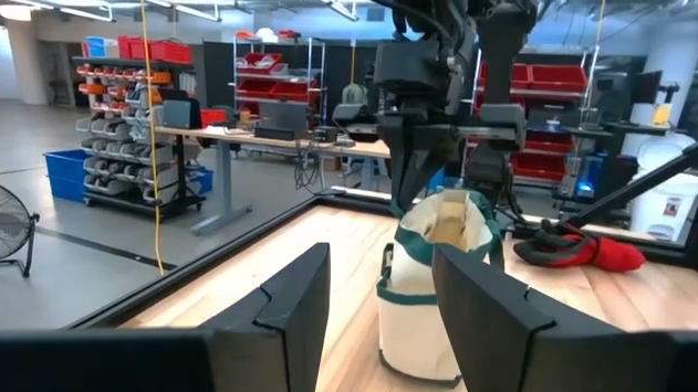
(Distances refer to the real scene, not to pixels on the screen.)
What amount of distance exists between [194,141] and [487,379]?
331.9 centimetres

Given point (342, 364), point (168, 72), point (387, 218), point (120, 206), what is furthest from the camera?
point (120, 206)

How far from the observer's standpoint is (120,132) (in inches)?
107.86

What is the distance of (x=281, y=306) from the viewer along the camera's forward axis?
0.221 feet

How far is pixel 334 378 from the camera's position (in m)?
0.330

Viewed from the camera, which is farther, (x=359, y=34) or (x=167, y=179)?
(x=359, y=34)

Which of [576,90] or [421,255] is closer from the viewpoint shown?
[421,255]

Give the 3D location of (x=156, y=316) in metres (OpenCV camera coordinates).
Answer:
(-0.218, 0.137, 0.402)

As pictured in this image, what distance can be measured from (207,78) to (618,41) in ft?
15.531

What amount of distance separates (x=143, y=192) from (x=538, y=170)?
3.656 meters

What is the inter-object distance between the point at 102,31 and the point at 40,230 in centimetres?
363.2

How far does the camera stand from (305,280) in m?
0.079

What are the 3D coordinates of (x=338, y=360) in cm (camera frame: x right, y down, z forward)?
(-1.0, 16.4, 35.3)

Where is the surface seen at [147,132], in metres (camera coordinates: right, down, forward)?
(-1.488, -0.474, 2.646)

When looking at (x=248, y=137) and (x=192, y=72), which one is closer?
(x=248, y=137)

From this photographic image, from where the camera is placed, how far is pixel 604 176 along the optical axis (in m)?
3.245

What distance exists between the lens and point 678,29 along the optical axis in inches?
138.22

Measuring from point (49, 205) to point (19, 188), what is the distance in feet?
2.002

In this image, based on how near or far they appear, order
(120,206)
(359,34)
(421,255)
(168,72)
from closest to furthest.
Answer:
(421,255) < (168,72) < (120,206) < (359,34)

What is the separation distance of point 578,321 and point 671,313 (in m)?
0.586

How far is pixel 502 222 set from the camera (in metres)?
0.726

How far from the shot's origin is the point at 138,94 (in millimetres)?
2584

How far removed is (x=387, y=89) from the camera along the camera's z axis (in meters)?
0.323
